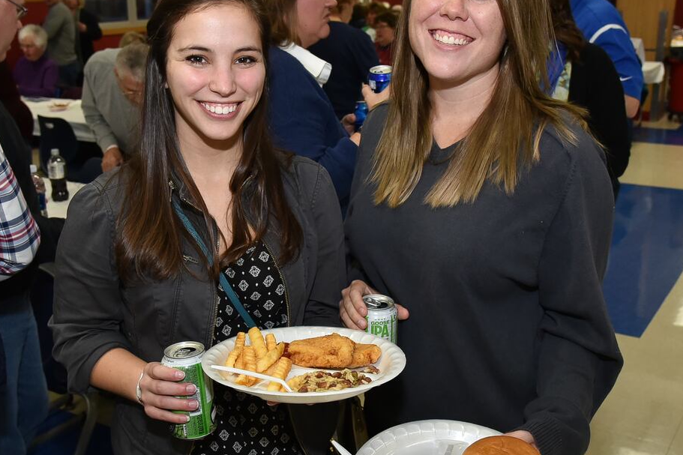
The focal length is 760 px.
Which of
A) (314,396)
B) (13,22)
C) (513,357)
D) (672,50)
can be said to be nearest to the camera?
(314,396)

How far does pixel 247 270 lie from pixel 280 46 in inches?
41.4

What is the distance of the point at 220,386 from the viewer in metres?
1.44

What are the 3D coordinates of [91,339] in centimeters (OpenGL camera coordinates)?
(-46, -21, -140)

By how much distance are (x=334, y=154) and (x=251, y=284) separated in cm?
85

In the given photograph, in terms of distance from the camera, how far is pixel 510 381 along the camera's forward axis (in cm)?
142

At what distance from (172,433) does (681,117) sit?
393 inches

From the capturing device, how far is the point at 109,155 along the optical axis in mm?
3984

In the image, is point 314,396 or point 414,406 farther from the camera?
point 414,406

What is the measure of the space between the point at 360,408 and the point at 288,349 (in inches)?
13.3

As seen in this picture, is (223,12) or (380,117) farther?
(380,117)

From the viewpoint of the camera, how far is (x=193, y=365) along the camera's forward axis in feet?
4.03

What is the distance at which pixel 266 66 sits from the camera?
1.46 m

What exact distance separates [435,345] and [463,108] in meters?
0.45

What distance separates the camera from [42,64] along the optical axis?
22.2 ft

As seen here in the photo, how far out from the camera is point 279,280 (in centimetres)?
147

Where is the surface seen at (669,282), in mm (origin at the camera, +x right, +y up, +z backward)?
(2018, -343, -4709)

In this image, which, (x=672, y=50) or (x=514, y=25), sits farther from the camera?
(x=672, y=50)

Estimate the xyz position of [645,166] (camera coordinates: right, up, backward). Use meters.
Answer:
(3.01, 0.60, -7.57)

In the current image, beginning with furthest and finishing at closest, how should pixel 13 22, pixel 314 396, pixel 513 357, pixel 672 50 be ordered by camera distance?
pixel 672 50, pixel 13 22, pixel 513 357, pixel 314 396

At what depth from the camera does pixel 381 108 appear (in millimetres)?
1642

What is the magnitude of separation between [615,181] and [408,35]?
1.88 meters

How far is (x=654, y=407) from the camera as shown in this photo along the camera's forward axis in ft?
11.0
